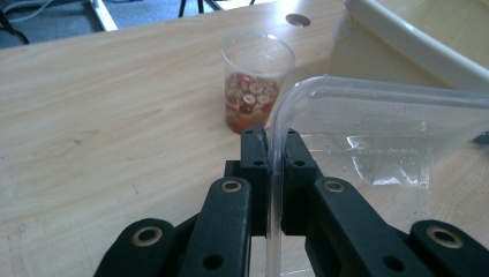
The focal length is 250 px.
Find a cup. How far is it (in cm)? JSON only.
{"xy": [258, 57], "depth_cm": 26.3}
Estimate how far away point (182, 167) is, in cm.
25.5
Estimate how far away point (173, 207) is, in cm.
23.0
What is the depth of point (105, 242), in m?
0.205
